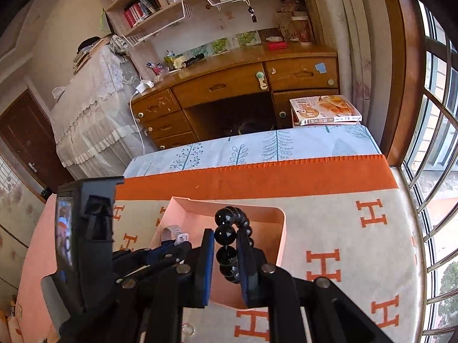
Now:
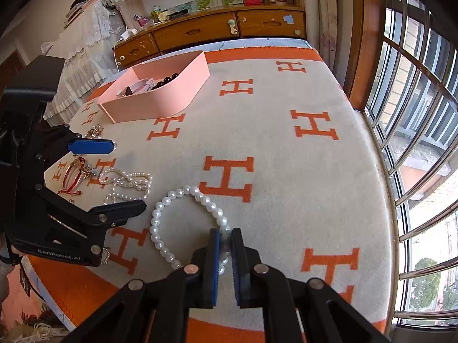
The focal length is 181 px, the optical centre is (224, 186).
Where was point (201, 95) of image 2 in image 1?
hidden
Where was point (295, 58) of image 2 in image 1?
[372, 187]
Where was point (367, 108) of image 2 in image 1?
[403, 164]
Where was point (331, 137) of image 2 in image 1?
[392, 323]
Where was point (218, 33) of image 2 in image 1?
[245, 88]
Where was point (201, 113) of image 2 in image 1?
hidden
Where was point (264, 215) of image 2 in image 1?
out of view
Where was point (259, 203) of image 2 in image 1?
out of view
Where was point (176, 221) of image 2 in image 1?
out of view
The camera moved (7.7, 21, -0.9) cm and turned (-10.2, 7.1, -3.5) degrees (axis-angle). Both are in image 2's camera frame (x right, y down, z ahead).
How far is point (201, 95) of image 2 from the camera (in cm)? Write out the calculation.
In image 1: hidden, so can't triangulate
Depth by eye ≈ 23.0 cm
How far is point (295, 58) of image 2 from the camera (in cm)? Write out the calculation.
In image 1: (372, 187)
Lens distortion: too large to triangulate
Depth by eye ≈ 25.0 cm
